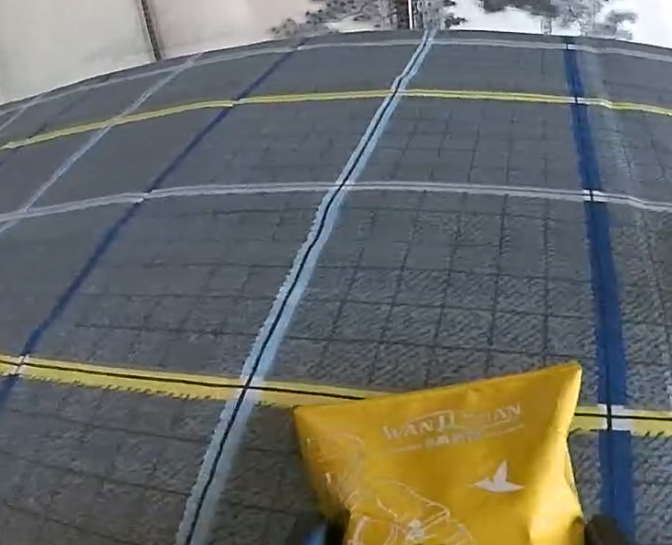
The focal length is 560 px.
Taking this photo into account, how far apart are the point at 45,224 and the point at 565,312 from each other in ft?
0.862

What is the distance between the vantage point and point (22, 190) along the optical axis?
1.087 ft

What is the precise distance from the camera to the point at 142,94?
1.380 ft

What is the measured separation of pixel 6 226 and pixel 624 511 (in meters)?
0.334

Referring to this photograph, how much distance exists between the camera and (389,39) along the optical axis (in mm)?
413

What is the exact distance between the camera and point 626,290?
0.548ft

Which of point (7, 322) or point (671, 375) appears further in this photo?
point (7, 322)

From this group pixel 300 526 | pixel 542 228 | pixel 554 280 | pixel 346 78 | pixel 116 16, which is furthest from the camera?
pixel 116 16

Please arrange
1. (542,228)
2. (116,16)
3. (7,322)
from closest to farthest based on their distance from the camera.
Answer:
(542,228), (7,322), (116,16)

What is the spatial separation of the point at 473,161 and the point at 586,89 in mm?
121

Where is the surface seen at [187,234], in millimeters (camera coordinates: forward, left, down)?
(236, 64, -18)

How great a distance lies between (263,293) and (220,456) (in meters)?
0.065

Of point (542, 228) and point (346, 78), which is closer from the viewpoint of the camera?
point (542, 228)

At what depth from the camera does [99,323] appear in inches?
7.93

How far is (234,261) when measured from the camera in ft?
0.700

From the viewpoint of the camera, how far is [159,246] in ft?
0.764

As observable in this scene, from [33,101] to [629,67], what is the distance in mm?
557

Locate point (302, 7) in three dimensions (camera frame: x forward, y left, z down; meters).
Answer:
(0.873, 0.075, -0.446)

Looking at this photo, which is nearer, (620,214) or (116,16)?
(620,214)

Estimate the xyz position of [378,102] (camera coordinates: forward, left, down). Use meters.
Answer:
(0.311, -0.021, -0.097)

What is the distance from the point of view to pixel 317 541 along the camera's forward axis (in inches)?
3.83

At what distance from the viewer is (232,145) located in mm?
297

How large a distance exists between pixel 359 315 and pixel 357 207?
6.3 cm
